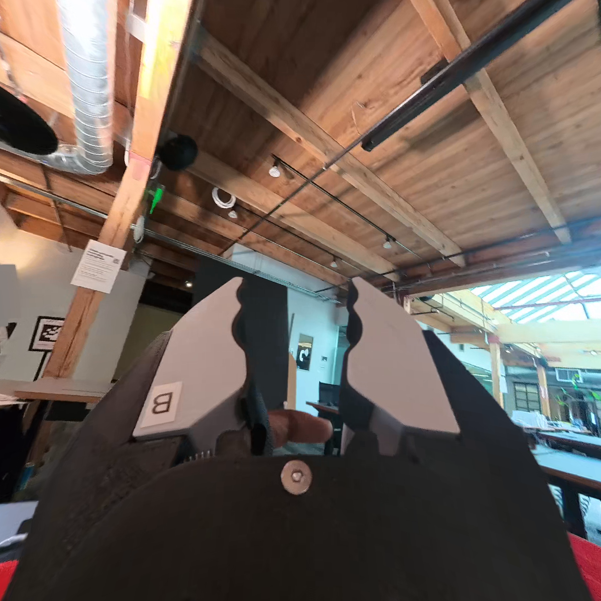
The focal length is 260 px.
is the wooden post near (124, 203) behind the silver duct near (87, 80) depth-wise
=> yes
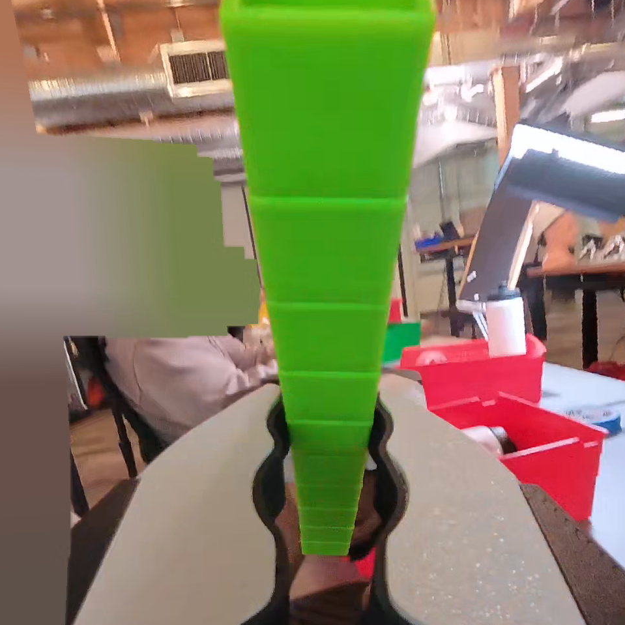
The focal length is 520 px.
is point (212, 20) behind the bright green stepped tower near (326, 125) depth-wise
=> yes
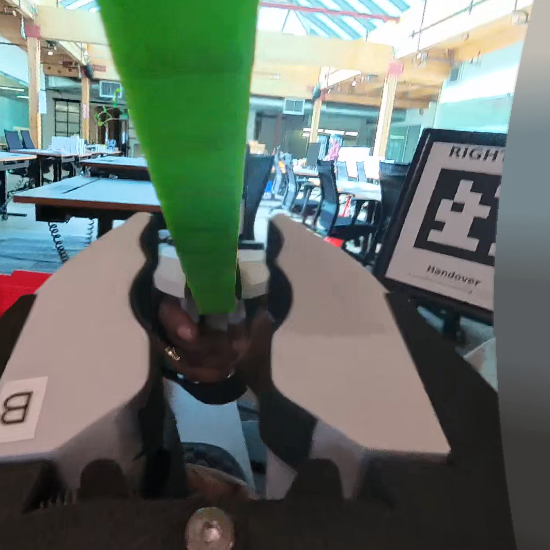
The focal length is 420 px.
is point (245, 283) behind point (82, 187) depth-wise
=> no
